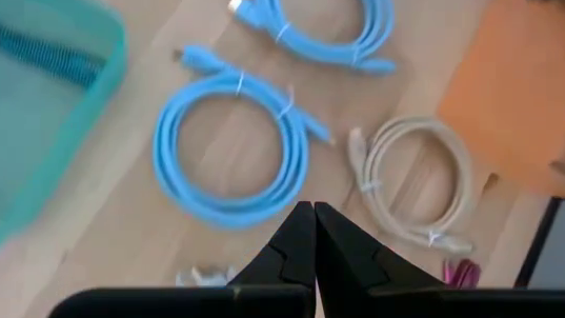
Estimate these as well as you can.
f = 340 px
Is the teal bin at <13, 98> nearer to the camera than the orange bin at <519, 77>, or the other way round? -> the teal bin
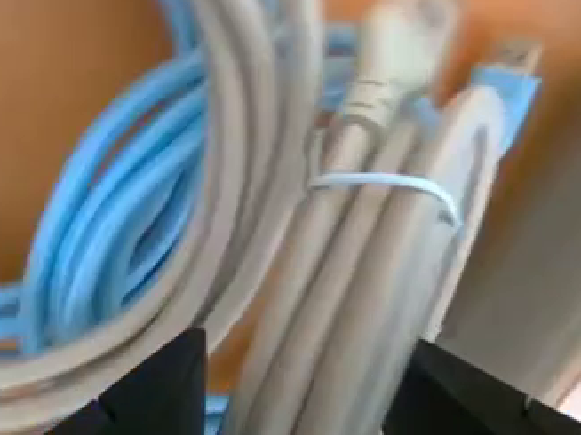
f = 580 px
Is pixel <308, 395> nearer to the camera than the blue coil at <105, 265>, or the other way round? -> pixel <308, 395>
